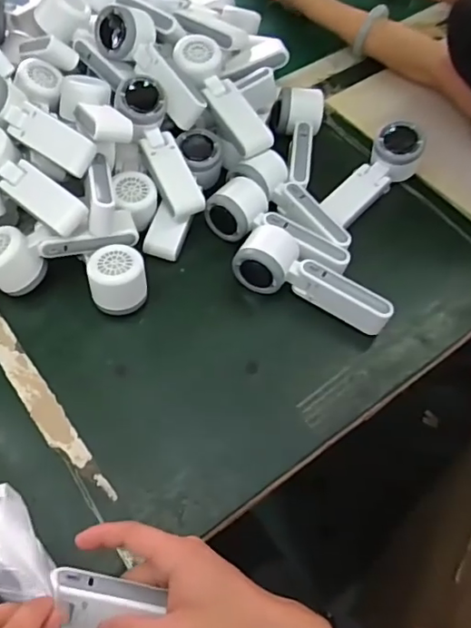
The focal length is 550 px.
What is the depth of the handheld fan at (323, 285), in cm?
58.5
